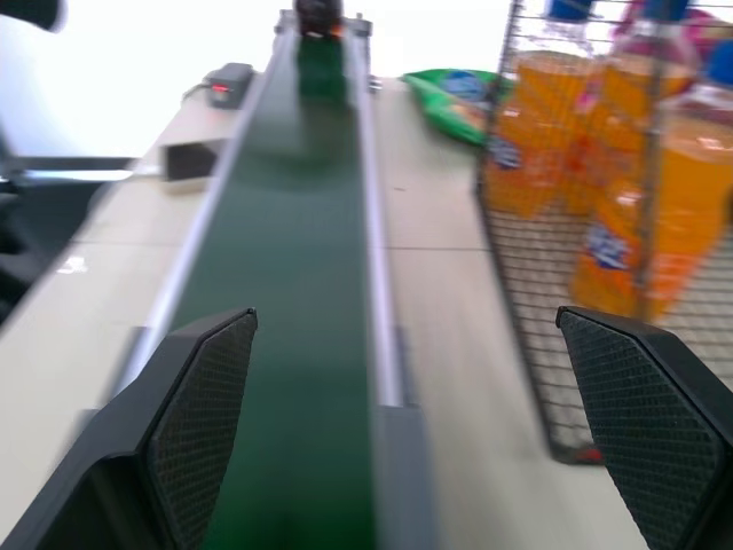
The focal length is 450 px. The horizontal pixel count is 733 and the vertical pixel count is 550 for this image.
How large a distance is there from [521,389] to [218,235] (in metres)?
0.181

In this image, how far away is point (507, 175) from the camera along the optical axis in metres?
0.342

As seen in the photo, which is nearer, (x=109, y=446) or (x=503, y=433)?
(x=109, y=446)

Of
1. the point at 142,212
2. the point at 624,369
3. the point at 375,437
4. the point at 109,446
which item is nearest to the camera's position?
the point at 109,446

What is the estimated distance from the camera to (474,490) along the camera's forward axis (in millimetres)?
205

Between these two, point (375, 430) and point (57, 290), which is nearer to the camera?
point (375, 430)

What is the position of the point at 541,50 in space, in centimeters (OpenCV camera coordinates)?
(12.1, -15.5, 30.7)

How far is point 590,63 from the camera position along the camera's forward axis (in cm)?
29.9

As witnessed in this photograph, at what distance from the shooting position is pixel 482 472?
212 millimetres

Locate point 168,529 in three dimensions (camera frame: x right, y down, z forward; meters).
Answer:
(-0.027, 0.035, 0.061)

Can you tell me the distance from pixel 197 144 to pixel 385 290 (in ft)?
1.060

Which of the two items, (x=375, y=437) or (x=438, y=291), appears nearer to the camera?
(x=375, y=437)

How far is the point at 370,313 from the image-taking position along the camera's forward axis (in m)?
0.189

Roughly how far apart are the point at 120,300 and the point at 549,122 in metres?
0.315

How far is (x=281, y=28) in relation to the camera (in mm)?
537

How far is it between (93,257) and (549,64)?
351 millimetres

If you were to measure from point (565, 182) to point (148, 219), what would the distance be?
33.1 centimetres

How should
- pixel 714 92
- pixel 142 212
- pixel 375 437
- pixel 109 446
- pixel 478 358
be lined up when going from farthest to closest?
pixel 142 212, pixel 478 358, pixel 714 92, pixel 375 437, pixel 109 446

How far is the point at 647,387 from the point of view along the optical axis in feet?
0.234

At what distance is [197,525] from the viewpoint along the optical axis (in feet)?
0.226

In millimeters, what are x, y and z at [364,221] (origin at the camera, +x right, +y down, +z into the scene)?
(0, -29, 241)

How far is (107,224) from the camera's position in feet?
1.185

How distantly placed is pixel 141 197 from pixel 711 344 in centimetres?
43.7
